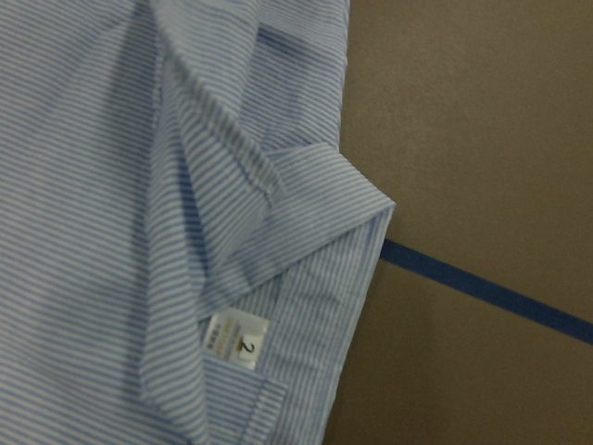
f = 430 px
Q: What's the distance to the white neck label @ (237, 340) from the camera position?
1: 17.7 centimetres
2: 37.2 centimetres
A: 1
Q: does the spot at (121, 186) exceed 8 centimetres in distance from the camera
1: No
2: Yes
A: 2
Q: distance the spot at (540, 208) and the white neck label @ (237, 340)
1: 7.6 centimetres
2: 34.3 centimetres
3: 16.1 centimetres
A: 3
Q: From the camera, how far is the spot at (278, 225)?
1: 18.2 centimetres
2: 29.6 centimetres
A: 1
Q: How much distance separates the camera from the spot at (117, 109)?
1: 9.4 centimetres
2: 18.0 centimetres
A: 2
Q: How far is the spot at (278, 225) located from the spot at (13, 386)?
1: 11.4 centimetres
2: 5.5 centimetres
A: 1
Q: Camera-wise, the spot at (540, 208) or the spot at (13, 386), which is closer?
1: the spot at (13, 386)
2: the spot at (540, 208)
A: 1
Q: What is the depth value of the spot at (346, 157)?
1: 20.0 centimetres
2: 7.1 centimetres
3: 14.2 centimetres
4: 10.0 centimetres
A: 1
